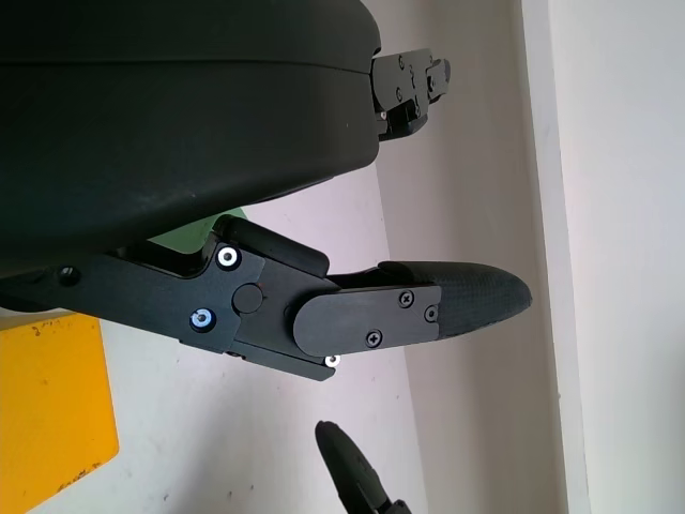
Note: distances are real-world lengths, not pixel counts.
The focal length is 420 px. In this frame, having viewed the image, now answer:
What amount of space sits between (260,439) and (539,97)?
1.304ft

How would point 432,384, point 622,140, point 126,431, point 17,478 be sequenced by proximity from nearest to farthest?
point 17,478 → point 126,431 → point 622,140 → point 432,384

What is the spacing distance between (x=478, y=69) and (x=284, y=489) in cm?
43.8

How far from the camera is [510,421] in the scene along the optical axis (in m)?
0.516

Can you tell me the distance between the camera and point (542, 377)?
1.579ft

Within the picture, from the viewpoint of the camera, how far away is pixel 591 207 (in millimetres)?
430

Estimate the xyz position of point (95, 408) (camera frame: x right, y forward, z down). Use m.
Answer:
(-0.062, 0.105, 0.039)

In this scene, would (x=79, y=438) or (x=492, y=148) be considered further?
(x=492, y=148)

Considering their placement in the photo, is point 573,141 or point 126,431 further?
point 573,141

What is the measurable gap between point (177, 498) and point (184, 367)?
0.205ft

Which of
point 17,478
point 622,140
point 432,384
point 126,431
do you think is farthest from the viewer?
point 432,384

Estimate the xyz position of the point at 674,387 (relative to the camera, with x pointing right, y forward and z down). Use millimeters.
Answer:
(347, 433, 140)

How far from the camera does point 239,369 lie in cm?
26.7

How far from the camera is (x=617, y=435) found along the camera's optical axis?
465mm

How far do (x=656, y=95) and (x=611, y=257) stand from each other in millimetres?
159

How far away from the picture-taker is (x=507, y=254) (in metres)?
0.474

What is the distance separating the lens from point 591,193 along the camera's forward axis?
0.428 m

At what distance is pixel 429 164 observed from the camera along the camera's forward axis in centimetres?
49.6

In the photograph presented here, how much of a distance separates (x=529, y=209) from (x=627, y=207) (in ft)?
0.299

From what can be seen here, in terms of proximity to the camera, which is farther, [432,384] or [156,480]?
[432,384]

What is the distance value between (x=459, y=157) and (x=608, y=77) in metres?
0.157

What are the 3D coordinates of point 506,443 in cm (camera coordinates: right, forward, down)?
(20.8, 52.6, 24.1)

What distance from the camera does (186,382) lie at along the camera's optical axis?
221mm
